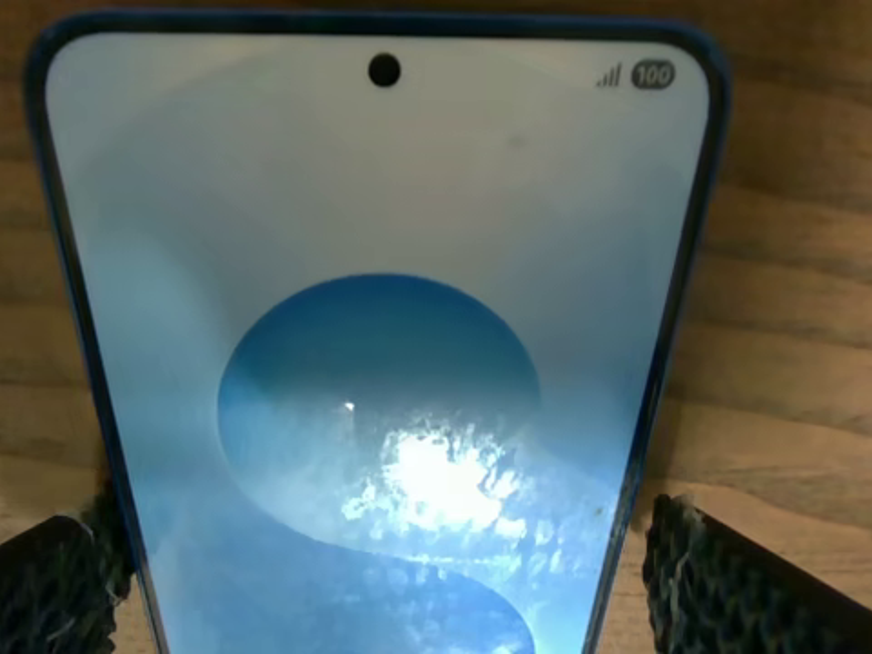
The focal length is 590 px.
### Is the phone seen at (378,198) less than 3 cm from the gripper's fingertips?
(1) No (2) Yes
(1) No

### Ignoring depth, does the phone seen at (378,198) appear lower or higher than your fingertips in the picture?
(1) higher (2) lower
(1) higher

